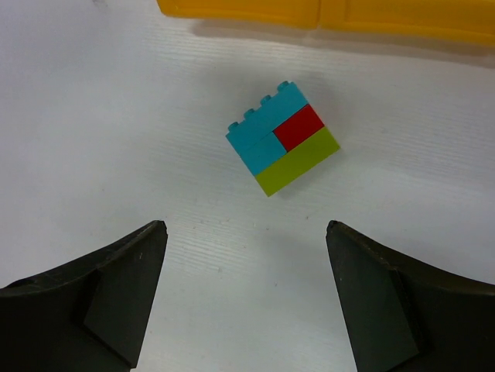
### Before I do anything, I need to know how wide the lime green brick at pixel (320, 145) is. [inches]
I'd estimate 0.7 in.

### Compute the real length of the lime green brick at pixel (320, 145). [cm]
It's 6.2 cm long.

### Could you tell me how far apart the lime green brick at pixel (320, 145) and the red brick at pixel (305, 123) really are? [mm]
I'd say 19 mm.

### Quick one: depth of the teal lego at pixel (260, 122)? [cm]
Its depth is about 22.3 cm.

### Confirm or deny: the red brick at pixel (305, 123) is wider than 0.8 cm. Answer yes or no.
yes

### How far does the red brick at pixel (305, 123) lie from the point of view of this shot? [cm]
About 21.4 cm from the camera.

